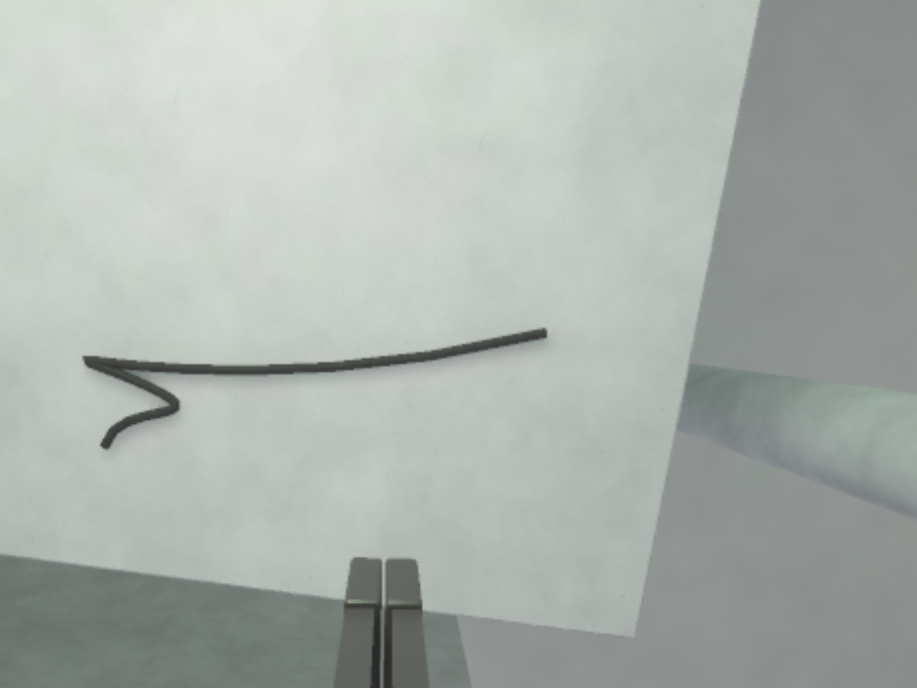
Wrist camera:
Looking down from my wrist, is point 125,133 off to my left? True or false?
true

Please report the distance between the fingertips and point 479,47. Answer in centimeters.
36.7

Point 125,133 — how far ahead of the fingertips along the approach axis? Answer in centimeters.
29.0

